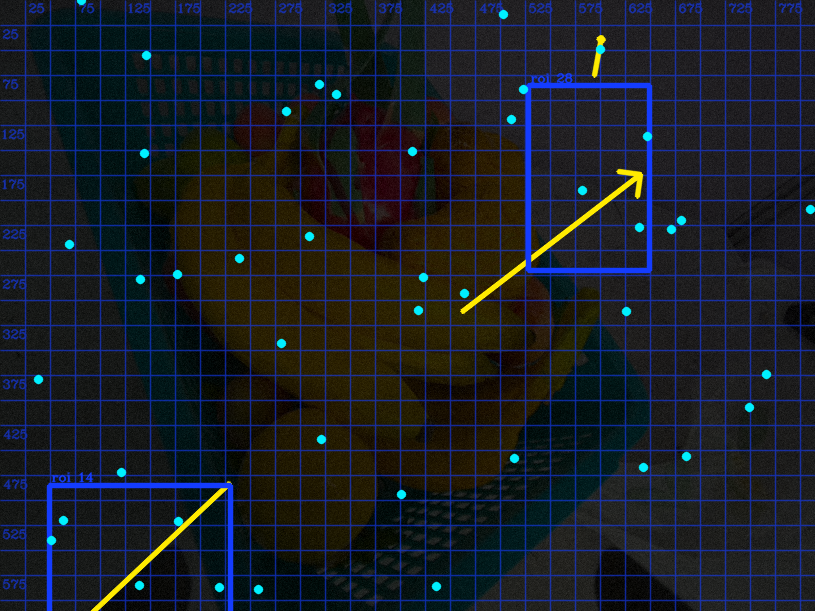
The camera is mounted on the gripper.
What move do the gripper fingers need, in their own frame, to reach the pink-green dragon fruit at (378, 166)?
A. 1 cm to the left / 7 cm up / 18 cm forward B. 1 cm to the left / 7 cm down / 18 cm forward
A
